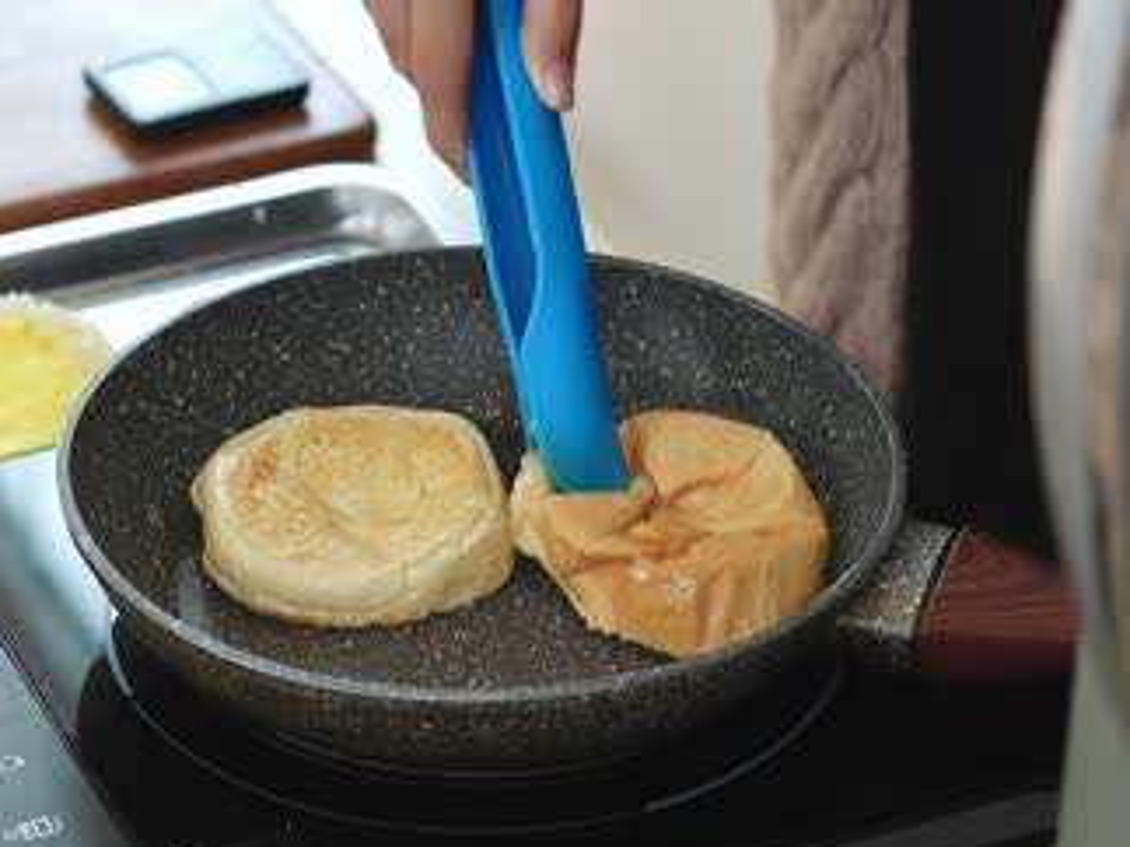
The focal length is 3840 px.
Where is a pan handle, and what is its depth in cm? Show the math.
Position in the image: (963, 607)
Edge pixels: (851, 603), (1075, 617)
Span in the image = sqrt((1075 - 851)^2 + (617 - 603)^2) = 224 px
Physical span: about 6.1 cm
Depth = focal length * physical span / span in the image = 3840 * 6.1 / 224 = 104.6 cm
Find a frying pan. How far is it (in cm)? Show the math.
Position in the image: (523, 628)
Edge pixels: (61, 495), (942, 544)
Span in the image = sqrt((942 - 61)^2 + (544 - 495)^2) = 882 px
Physical span: about 26.1 cm
Depth = focal length * physical span / span in the image = 3840 * 26.1 / 882 = 113.6 cm
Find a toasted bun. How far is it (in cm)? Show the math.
Position in the image: (355, 516)
Edge pixels: (204, 516), (505, 516)
Span in the image = 505 - 204 = 301 px
Physical span: about 8.8 cm
Depth = focal length * physical span / span in the image = 3840 * 8.8 / 301 = 112.3 cm
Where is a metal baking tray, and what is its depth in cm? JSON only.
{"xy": [64, 271], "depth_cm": 139.1}
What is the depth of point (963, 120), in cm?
117.8
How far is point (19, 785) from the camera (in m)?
1.064
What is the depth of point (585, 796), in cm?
105.2
